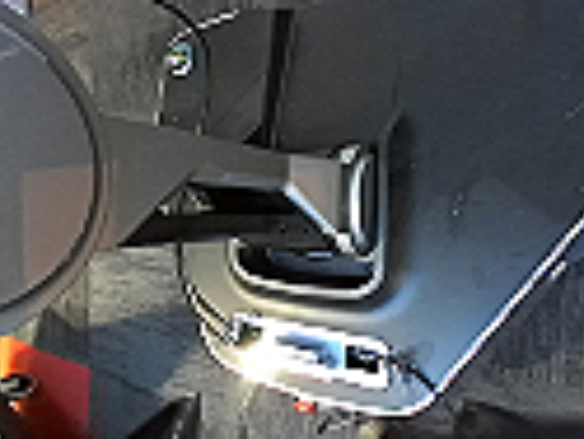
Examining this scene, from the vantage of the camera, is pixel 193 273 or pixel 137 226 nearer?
pixel 137 226

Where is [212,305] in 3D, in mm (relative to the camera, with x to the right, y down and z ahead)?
(-119, 129, 600)

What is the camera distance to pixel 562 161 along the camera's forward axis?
1.346ft

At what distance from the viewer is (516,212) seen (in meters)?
0.424

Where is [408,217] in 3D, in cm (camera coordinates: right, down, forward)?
(13.1, -0.3, 47.4)

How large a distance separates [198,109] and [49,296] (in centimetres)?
54.6

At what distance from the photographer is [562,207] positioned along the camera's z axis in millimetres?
405

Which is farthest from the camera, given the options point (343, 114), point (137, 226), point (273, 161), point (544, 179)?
point (343, 114)

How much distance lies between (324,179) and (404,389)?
24.8 centimetres

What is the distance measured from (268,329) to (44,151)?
0.430m

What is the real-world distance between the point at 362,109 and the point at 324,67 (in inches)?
3.82

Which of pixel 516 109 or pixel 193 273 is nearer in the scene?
pixel 516 109

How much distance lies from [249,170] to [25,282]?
18.9 centimetres

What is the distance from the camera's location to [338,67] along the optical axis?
0.583 meters

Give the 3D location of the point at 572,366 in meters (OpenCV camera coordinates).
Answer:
(0.425, 0.224, 0.649)

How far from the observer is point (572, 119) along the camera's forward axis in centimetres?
41.1

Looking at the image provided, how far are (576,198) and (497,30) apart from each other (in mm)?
196

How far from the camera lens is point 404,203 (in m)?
0.479

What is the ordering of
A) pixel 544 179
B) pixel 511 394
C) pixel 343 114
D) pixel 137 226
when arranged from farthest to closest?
1. pixel 511 394
2. pixel 343 114
3. pixel 544 179
4. pixel 137 226

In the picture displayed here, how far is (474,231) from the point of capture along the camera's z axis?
0.441m

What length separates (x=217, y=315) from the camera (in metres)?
0.593

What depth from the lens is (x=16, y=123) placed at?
14.6 cm
